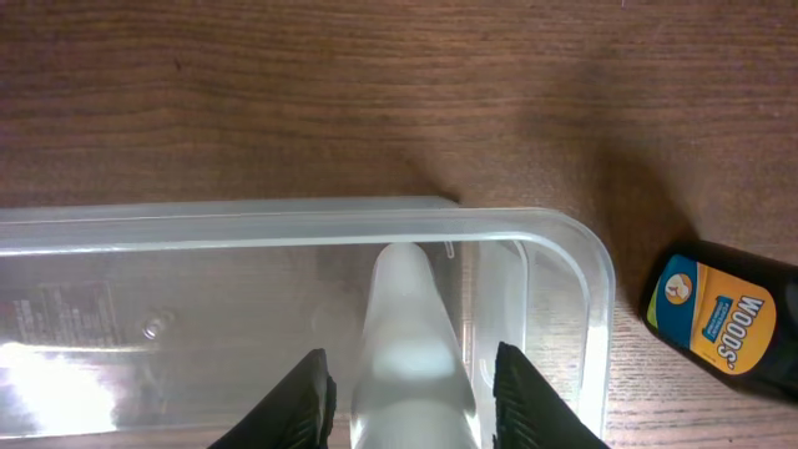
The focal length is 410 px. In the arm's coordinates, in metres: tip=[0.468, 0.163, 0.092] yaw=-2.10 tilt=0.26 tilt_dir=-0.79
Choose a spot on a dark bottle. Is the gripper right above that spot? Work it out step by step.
Dark bottle: at (718, 304)
Going straight down, the gripper lands at: (382, 258)
Gap right in the picture ~ 0.134 m
Gap up in the picture ~ -0.009 m
Picture right, in the arm's axes = (cos(yaw), sin(yaw)) = (cos(-2.10), sin(-2.10)) = (-0.505, -0.863)
Picture up, in the arm's axes = (-sin(yaw), cos(yaw)) = (0.863, -0.505)
Move = gap right * picture right + gap up * picture up = 0.134 * (-0.505, -0.863) + (-0.009) * (0.863, -0.505) = (-0.075, -0.111) m
Target = tip + move = (0.468, 0.163) + (-0.075, -0.111) = (0.393, 0.052) m
Distance to move = sqrt((-0.075)**2 + (-0.111)**2) = 0.134 m
Lined up (within 0.02 m)? 0.134 >= 0.02, so no
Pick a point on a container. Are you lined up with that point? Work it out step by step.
Container: at (170, 299)
Going straight down, the gripper lands at: (382, 258)
Gap right in the picture ~ -0.101 m
Gap up in the picture ~ -0.020 m
Picture right, in the arm's axes = (cos(yaw), sin(yaw)) = (cos(-2.10), sin(-2.10)) = (-0.505, -0.863)
Picture up, in the arm's axes = (-sin(yaw), cos(yaw)) = (0.863, -0.505)
Move = gap right * picture right + gap up * picture up = -0.101 * (-0.505, -0.863) + (-0.020) * (0.863, -0.505) = (0.034, 0.097) m
Target = tip + move = (0.468, 0.163) + (0.034, 0.097) = (0.502, 0.260) m
Distance to move = sqrt(0.034**2 + 0.097**2) = 0.103 m
Lined up (within 0.02 m)? 0.103 >= 0.02, so no
